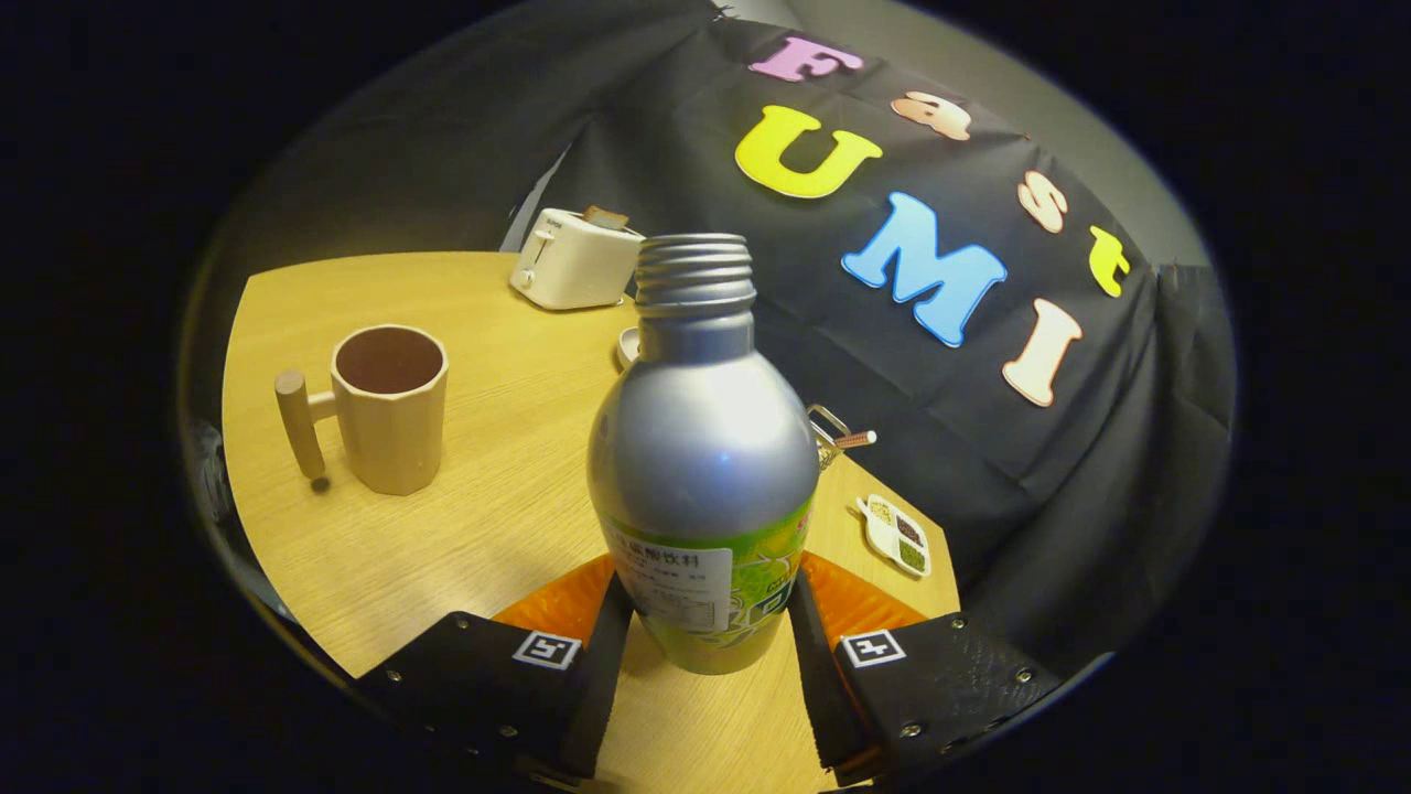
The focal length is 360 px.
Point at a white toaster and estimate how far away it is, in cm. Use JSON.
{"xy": [573, 260], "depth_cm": 50.0}
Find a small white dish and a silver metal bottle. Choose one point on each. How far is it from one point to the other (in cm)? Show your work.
Small white dish: at (627, 346), depth ≈ 51.8 cm
Silver metal bottle: at (706, 441), depth ≈ 7.4 cm
Gap across the image ≈ 17.4 cm
Depth gap = 51.8 - 7.4 = 44.4 cm
Distance = √(gap across the image² + depth gap²) = √(17.4² + 44.4²) = 47.7 cm
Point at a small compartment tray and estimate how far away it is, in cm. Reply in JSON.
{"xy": [898, 535], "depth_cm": 45.6}
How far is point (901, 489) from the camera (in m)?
0.716
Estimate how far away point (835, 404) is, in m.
0.735
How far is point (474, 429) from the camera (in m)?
0.282
